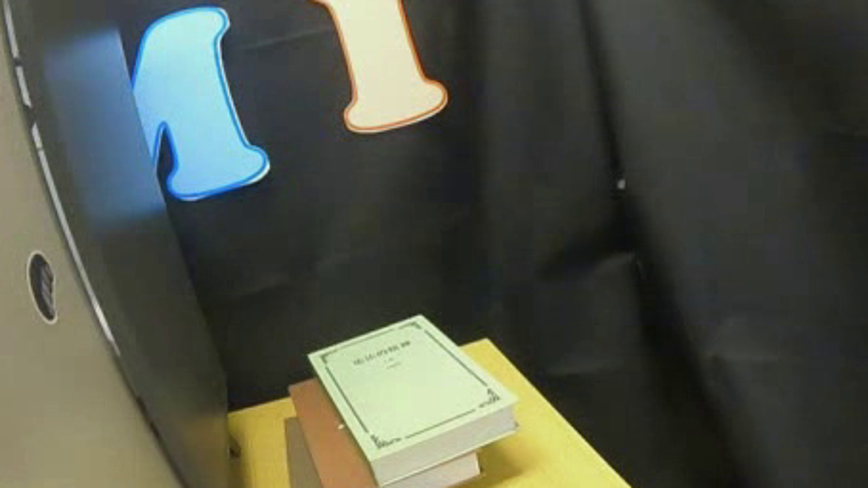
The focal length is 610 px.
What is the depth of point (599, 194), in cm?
75.2
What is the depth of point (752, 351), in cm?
64.2
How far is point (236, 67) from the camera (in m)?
0.632
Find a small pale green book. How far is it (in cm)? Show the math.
Location: (423, 406)
Endpoints: (343, 421), (481, 368)
Size in pixels = √((481 − 343)² + (421 − 368)²) = 148 px
Actual size ≈ 13.3 cm
Distance from the camera = focal length × actual size ÷ size in pixels = 610 × 13.3 ÷ 148 = 54.8 cm
